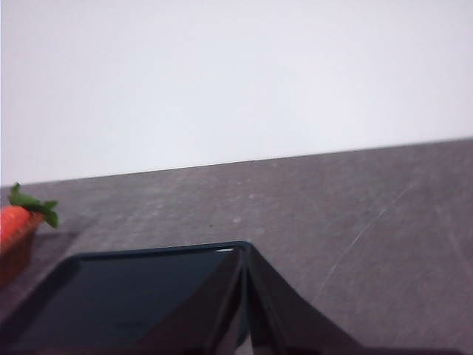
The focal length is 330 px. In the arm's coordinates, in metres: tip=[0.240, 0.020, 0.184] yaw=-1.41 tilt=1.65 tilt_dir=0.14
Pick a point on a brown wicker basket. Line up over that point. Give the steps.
Brown wicker basket: at (15, 251)
Where the gripper would land: below the image
Error right in the image: about -0.312 m
Error up in the image: about 0.276 m
Image right, in the arm's axes = (cos(yaw), sin(yaw)) = (cos(-1.41), sin(-1.41)) = (0.160, -0.987)
Image up, in the arm's axes = (-sin(yaw), cos(yaw)) = (0.987, 0.160)
Move = error right * image right + error up * image up = -0.312 * (0.160, -0.987) + 0.276 * (0.987, 0.160) = (0.222, 0.352) m
Target = tip + move = (0.240, 0.020) + (0.222, 0.352) = (0.462, 0.372) m
Distance to move = sqrt(0.222^2 + 0.352^2) = 0.416 m
Lined up to begin with (within 0.02 m)? 0.416 >= 0.02, so no
